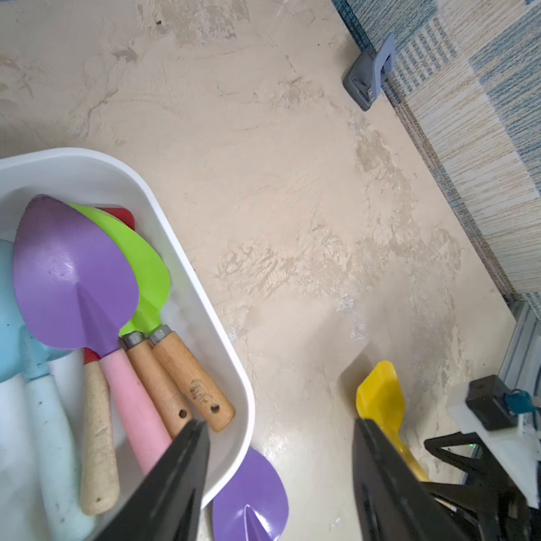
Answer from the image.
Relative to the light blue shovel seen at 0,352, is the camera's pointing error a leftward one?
no
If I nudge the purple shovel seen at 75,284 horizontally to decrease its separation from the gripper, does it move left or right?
right
